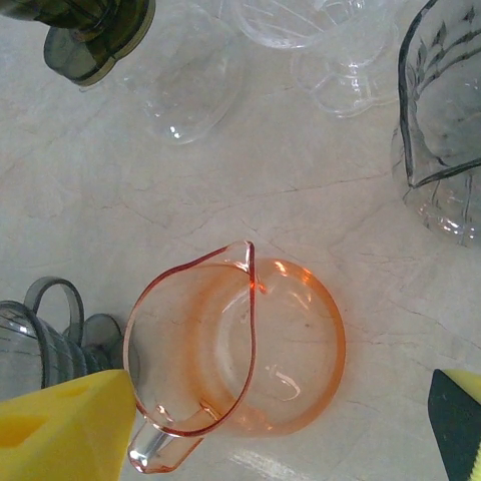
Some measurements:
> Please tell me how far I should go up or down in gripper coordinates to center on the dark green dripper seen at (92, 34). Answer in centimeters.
You'd move 8.1 cm up.
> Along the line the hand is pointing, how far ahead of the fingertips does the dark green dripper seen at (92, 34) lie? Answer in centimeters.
Estimated 19.8 cm.
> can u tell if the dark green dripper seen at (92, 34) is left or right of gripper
Looks like left.
